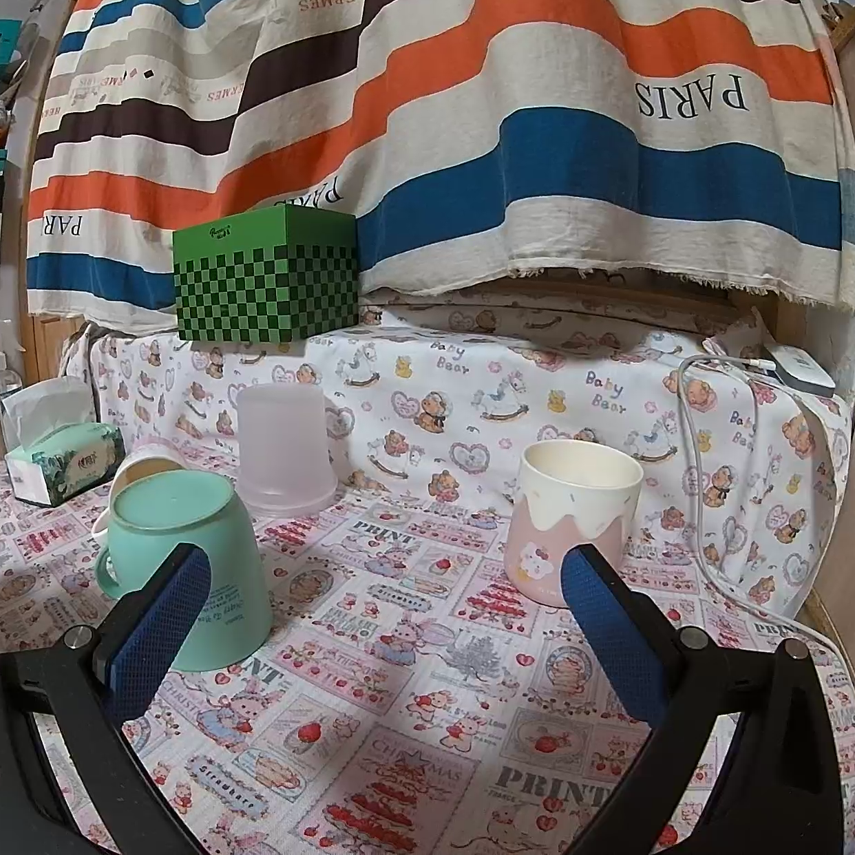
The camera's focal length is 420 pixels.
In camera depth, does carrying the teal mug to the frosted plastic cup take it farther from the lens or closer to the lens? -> farther
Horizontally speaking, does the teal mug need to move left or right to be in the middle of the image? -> right
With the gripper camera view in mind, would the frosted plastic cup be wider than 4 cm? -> yes
